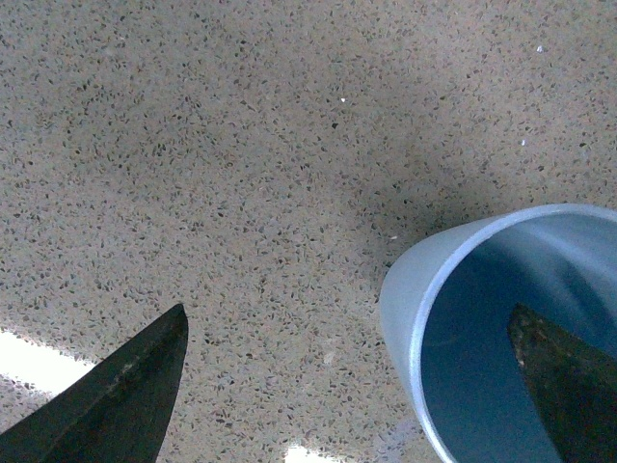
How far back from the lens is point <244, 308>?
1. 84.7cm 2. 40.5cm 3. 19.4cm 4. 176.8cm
3

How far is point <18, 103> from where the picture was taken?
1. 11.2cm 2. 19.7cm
2

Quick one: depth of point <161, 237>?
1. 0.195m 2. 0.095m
1

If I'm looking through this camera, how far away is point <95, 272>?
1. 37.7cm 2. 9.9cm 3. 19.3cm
3

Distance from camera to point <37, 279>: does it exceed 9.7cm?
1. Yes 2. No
1

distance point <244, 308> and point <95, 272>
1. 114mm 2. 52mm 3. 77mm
3

